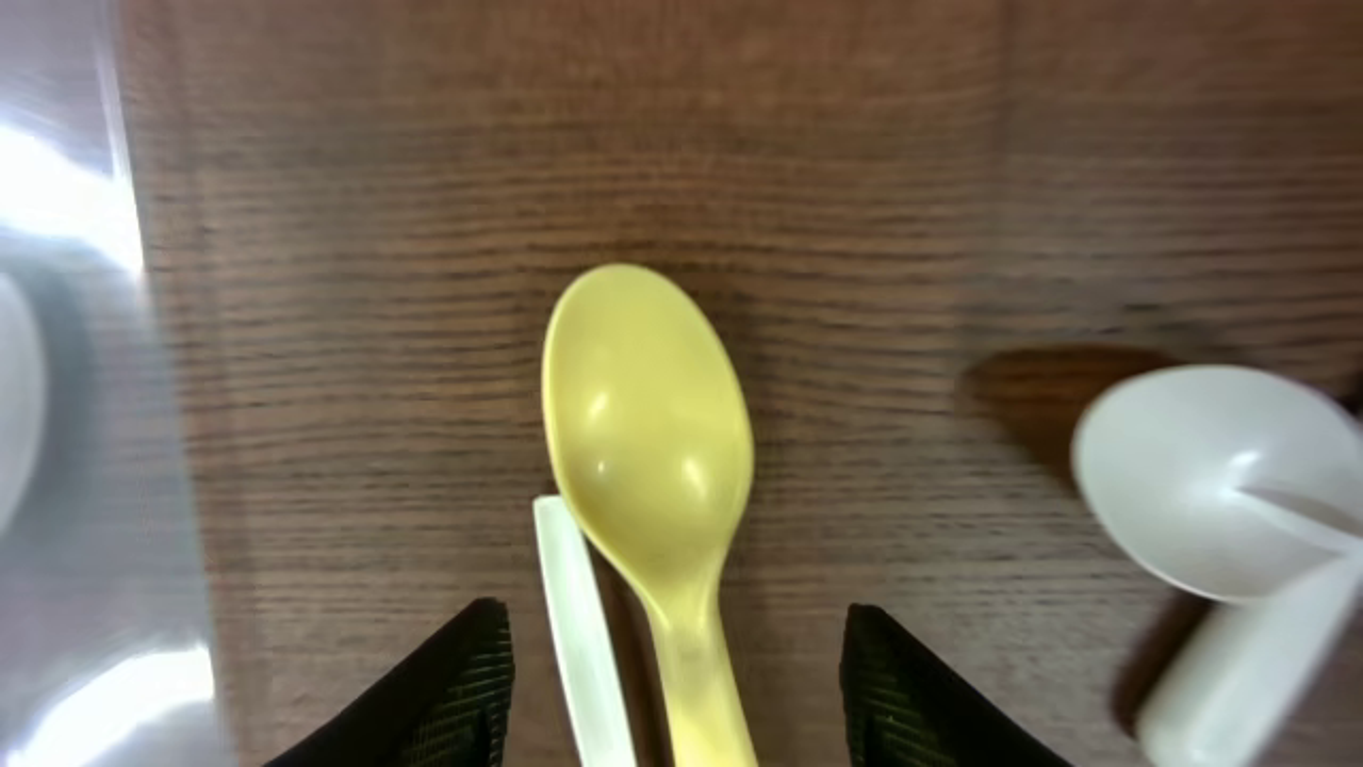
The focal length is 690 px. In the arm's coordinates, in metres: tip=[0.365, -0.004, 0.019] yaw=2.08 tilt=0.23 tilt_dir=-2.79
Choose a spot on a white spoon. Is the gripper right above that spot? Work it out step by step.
White spoon: at (1219, 450)
Where the gripper would land: (670, 576)
Error right in the image ≈ 0.094 m
Error up in the image ≈ 0.019 m
Image right, in the arm's axes = (cos(yaw), sin(yaw)) = (cos(2.08), sin(2.08)) = (-0.487, 0.873)
Image up, in the arm's axes = (-sin(yaw), cos(yaw)) = (-0.873, -0.487)
Move = error right × image right + error up × image up = 0.094 × (-0.487, 0.873) + 0.019 × (-0.873, -0.487) = (-0.062, 0.073) m
Goal = tip + move = (0.365, -0.004) + (-0.062, 0.073) = (0.303, 0.069) m
Length of the move = √((-0.062)² + 0.073²) = 0.096 m
Lined up (within 0.02 m)? 0.096 ≥ 0.02, so no
